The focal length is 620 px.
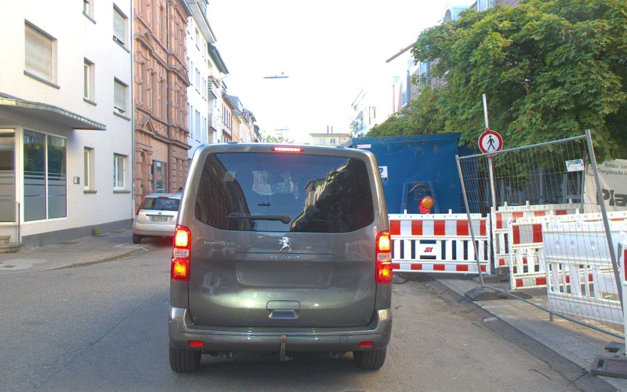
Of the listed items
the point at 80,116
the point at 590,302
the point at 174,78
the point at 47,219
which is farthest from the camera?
the point at 174,78

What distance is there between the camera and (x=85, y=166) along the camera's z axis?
20565 mm

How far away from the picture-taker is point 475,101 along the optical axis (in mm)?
11628

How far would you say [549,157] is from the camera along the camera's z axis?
1137 cm

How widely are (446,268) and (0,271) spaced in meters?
8.91

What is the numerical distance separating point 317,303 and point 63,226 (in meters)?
15.6

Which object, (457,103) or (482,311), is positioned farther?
(457,103)

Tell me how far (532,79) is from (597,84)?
126 inches

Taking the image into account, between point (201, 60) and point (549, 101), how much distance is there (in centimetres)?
3974

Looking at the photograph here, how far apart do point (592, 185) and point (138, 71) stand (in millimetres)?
21594

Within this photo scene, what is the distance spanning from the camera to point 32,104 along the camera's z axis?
14.6 meters

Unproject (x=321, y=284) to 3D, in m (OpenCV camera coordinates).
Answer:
(0.07, 0.66, 4.84)

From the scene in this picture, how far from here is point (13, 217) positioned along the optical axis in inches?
623

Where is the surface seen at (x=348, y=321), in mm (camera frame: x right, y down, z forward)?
(274, 919, 4743)

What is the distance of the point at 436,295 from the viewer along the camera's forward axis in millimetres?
9632

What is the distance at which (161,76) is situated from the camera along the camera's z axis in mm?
32271

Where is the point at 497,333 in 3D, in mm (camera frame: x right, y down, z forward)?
(2084, 1475, 6916)

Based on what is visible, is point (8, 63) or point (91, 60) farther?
point (91, 60)

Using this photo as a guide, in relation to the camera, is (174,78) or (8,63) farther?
(174,78)

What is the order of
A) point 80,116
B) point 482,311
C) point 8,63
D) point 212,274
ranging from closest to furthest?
point 212,274 → point 482,311 → point 8,63 → point 80,116

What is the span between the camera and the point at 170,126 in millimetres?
33813

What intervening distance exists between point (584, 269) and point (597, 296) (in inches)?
13.9

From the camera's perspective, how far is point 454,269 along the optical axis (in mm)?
10541
